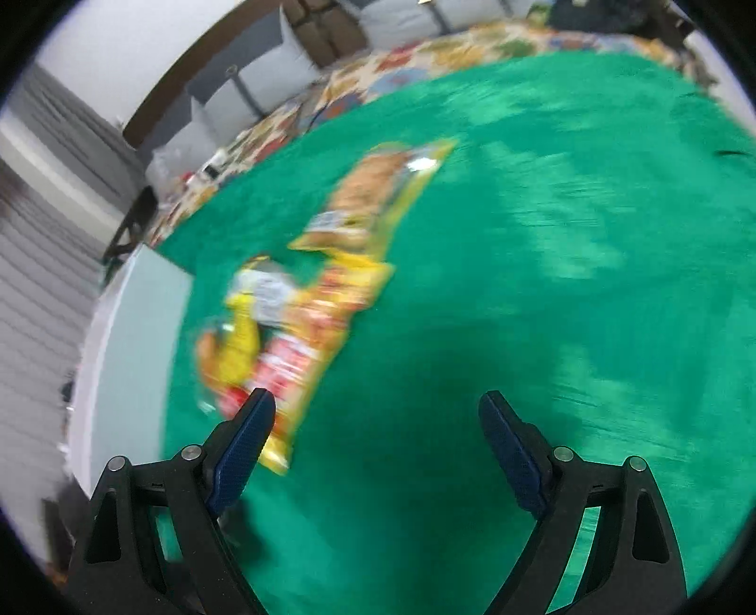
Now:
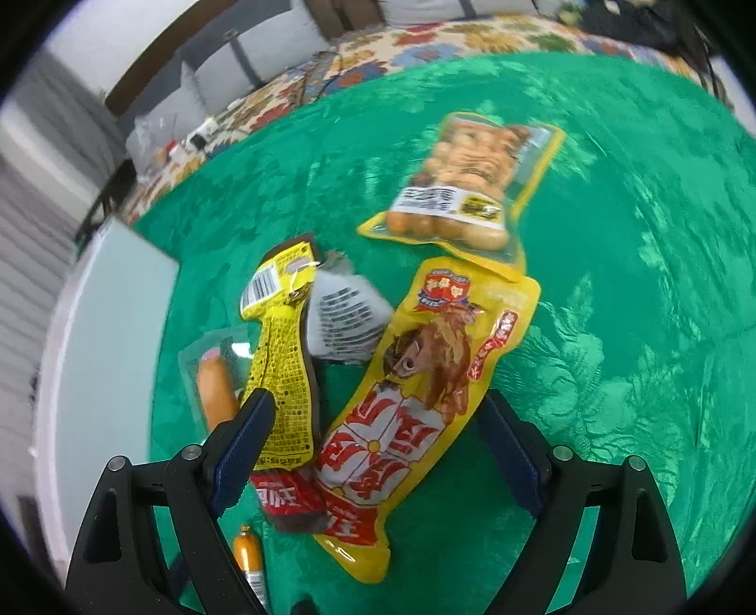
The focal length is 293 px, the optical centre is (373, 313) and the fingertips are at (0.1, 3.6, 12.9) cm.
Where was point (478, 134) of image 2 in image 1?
[372, 165]
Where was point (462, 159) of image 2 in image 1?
[354, 187]
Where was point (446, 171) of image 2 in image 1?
[343, 198]
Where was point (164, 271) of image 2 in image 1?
[182, 282]
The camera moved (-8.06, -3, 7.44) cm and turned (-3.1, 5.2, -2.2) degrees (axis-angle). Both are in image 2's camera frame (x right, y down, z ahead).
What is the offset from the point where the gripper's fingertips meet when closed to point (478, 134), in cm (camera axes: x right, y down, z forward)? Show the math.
In image 1: (372, 165)
Lens distortion: too large to triangulate
Estimated depth: about 14.5 cm
Right of the camera: about 6.3 cm
Down from the camera: about -10.9 cm
Offset = (right, down, depth) - fingertips = (6.3, -10.9, 14.5) - (0.1, 3.6, 12.9) = (6.2, -14.5, 1.6) cm
Is that point where the fingertips would close? no
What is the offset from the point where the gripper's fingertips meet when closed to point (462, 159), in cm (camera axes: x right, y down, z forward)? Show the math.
In image 1: (354, 187)
Lens distortion: too large to triangulate
Estimated depth: about 13.9 cm
Right of the camera: about 4.9 cm
Down from the camera: about -8.5 cm
Offset = (right, down, depth) - fingertips = (4.9, -8.5, 13.9) - (0.1, 3.6, 12.9) = (4.8, -12.1, 1.0) cm
Is that point where the fingertips would close? no
